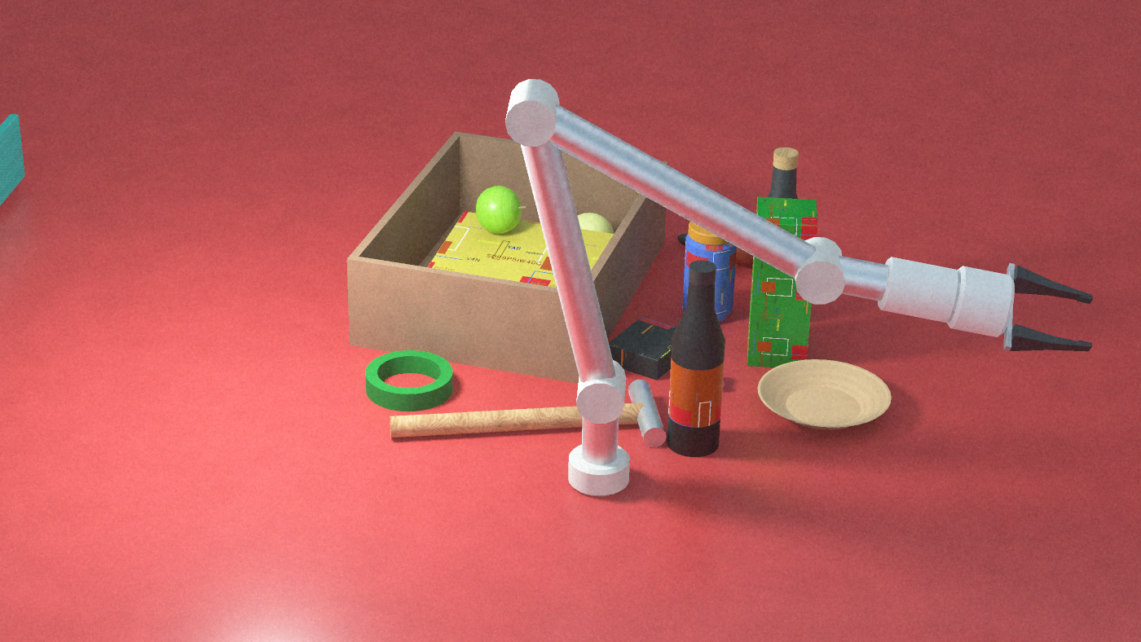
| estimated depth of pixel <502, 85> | 353 cm |
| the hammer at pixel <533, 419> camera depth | 262 cm |
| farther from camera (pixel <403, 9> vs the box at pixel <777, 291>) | pixel <403, 9> |
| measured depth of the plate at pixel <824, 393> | 272 cm |
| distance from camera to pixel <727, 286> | 285 cm |
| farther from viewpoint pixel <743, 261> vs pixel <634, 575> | pixel <743, 261> |
